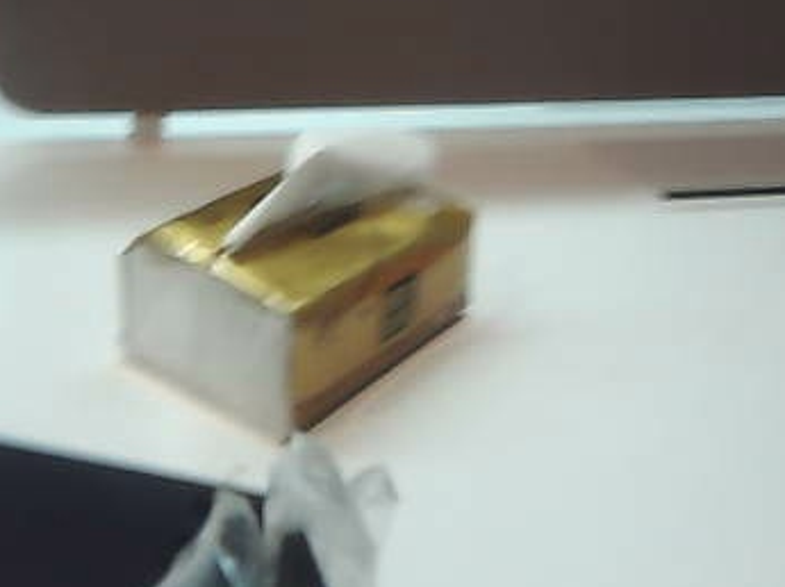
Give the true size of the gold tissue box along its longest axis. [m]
~0.153 m.
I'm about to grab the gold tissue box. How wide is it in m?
~0.092 m.
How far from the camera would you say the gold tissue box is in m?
~0.396 m.
